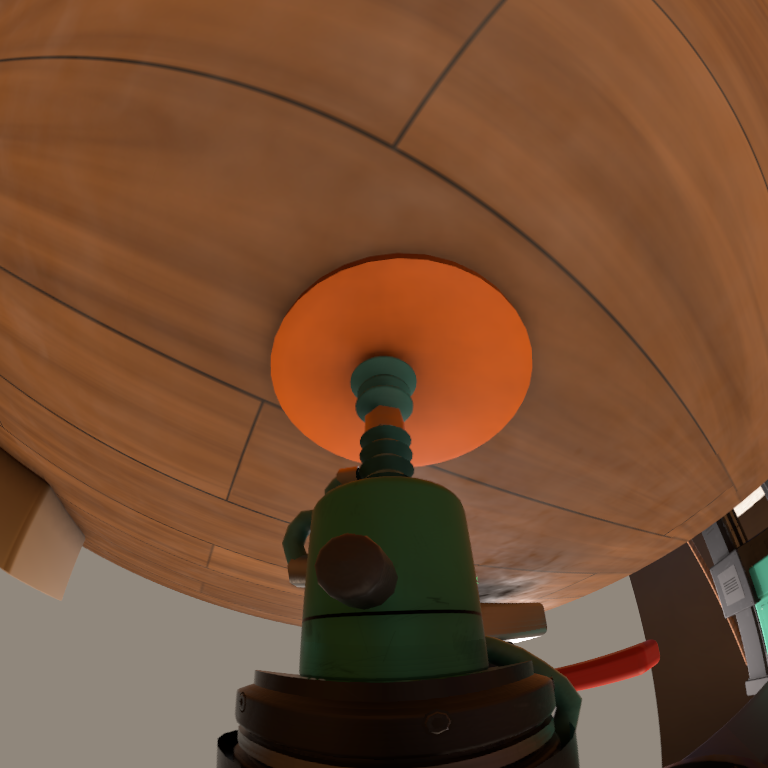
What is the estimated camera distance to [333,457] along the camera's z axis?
0.18 metres

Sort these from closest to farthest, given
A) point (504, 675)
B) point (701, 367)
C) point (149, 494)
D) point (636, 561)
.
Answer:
1. point (504, 675)
2. point (701, 367)
3. point (149, 494)
4. point (636, 561)

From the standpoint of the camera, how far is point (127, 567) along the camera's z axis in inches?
18.91

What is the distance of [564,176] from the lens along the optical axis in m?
0.08

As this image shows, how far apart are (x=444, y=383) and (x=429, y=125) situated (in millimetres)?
95

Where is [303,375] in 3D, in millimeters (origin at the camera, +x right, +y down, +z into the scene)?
(-32, -3, 131)

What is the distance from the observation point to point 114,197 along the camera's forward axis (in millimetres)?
85

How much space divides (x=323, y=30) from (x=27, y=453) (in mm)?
468

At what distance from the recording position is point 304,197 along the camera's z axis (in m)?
0.09

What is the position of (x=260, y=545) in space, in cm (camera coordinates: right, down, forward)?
(-11.6, 15.1, 27.2)

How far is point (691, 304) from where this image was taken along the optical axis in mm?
108

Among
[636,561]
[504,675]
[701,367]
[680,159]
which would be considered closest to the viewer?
[504,675]

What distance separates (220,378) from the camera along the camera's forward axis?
0.14 metres

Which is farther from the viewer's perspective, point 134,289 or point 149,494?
point 149,494

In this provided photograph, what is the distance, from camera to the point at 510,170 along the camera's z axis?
0.09 meters

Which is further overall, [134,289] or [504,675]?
[134,289]

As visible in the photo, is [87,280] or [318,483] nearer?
[87,280]

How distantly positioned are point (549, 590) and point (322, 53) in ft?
2.00

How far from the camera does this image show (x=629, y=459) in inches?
7.19

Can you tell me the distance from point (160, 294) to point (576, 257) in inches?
6.49

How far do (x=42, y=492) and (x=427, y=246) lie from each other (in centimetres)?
50.0

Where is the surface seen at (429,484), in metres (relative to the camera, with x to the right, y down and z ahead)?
(0.010, 0.022, 0.071)

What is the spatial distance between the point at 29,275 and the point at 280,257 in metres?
0.16
